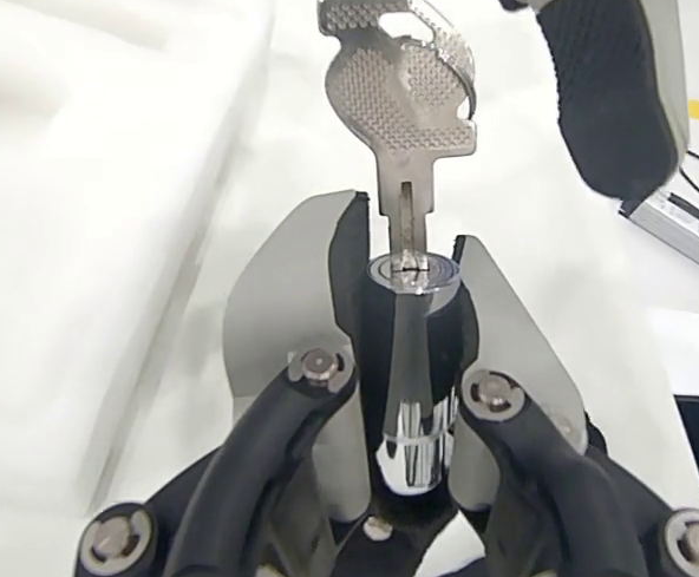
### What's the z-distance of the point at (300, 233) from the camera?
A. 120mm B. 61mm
A

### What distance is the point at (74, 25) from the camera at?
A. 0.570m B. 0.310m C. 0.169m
B

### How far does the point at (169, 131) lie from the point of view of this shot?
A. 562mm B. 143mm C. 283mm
C

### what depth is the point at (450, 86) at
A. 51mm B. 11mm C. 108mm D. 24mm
C

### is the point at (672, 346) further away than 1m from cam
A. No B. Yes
A

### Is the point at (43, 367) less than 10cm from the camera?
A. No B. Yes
A

